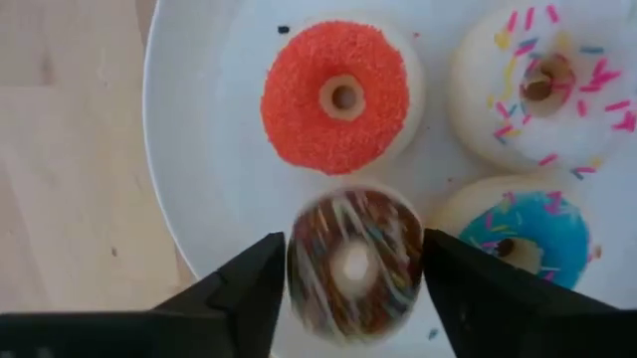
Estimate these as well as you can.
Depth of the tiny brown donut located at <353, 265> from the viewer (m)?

0.090 m

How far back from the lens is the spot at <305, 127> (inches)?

3.8 in

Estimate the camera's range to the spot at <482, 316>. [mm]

73 mm

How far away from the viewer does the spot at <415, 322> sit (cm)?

12.6 cm

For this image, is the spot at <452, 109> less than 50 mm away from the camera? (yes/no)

No

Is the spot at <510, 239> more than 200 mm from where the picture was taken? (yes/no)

No

